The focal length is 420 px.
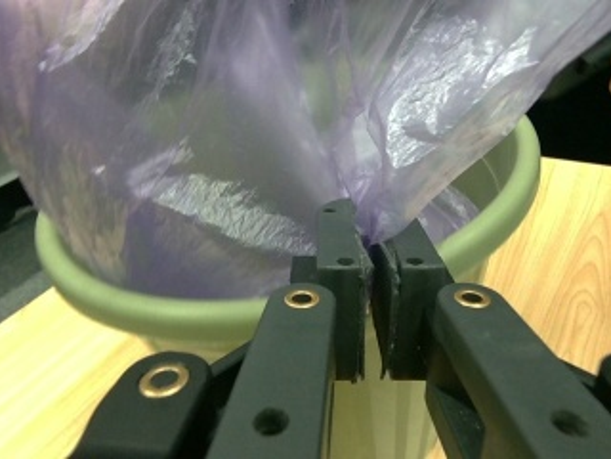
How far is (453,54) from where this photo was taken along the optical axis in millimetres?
103

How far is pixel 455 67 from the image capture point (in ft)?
0.333

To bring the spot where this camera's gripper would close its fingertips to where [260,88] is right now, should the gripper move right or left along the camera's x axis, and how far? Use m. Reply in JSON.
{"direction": "left", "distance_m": 0.027}

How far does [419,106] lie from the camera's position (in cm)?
10.1

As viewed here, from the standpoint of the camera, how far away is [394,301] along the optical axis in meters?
0.080

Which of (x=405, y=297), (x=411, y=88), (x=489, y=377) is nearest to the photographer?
(x=489, y=377)

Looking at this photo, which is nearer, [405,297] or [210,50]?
[405,297]

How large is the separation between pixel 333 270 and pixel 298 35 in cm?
6.9

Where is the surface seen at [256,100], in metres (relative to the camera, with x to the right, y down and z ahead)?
(-0.012, -0.032, 0.103)

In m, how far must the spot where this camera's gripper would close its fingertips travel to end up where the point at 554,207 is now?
0.404

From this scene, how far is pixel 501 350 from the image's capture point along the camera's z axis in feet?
0.187

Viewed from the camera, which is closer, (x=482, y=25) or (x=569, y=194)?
(x=482, y=25)

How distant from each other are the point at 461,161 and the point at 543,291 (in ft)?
1.004

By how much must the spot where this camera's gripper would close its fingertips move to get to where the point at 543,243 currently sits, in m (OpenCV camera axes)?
(0.215, 0.006, 0.276)

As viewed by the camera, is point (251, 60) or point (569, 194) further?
point (569, 194)

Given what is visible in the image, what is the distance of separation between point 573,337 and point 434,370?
29.9cm

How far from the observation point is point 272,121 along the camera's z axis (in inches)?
4.05

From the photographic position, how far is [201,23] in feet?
0.342

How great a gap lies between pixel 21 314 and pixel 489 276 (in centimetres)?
46.4

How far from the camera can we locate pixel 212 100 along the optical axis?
104 millimetres

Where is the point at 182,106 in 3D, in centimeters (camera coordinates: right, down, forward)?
(-3.1, -3.1, 10.5)

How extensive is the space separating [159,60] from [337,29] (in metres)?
0.046

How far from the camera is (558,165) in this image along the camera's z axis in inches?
19.24

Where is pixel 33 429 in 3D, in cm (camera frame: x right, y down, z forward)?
(-20.7, 15.3, 32.6)

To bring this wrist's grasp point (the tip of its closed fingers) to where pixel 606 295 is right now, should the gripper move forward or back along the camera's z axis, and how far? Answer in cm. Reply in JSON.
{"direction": "forward", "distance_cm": 21.6}

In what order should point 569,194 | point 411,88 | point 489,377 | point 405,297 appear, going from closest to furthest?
1. point 489,377
2. point 405,297
3. point 411,88
4. point 569,194
